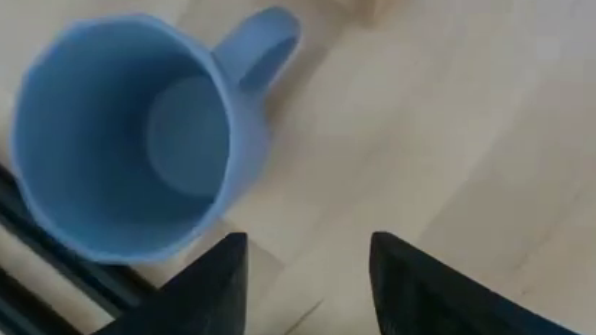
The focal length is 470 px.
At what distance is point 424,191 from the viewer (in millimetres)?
245

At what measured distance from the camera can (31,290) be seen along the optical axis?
268mm

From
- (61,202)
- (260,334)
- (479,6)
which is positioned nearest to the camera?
(61,202)

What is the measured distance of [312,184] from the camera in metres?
0.252

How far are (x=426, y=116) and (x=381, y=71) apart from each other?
0.106ft

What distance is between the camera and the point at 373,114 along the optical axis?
246mm

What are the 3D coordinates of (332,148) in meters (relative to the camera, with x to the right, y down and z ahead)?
(0.018, -0.010, 0.249)

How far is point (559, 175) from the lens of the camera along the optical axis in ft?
0.780

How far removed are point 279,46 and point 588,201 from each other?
0.171m

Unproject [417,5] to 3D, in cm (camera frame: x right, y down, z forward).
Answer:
(6.0, -8.2, 24.0)

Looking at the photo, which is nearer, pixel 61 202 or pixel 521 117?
pixel 61 202

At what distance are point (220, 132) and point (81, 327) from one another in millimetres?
143

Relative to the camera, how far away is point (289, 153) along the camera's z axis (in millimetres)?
252

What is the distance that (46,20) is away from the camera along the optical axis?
261 millimetres

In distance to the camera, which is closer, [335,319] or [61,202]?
[61,202]

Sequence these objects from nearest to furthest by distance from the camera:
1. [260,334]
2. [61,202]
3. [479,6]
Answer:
[61,202]
[479,6]
[260,334]

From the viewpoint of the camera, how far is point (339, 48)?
0.805 ft

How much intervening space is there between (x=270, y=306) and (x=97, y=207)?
0.120 metres

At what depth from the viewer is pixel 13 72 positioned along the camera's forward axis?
26.5 cm

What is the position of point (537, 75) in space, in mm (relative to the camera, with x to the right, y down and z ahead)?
(116, -45, 236)

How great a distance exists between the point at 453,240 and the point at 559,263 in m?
0.051

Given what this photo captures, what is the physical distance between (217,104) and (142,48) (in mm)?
63
